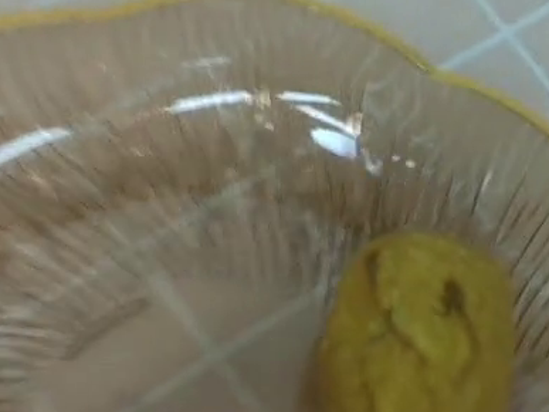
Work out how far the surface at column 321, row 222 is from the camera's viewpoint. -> 0.371 meters
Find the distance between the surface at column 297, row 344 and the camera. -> 0.356 meters
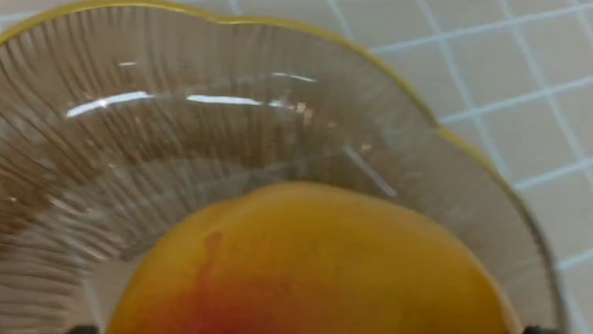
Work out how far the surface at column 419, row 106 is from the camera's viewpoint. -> 0.286 meters
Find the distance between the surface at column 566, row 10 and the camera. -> 0.403 meters
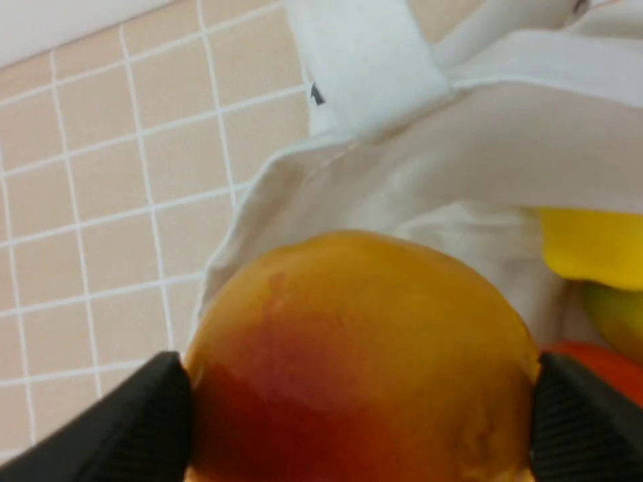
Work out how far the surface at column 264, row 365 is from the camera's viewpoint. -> 0.096 meters
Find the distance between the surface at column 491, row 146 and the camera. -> 0.187 meters
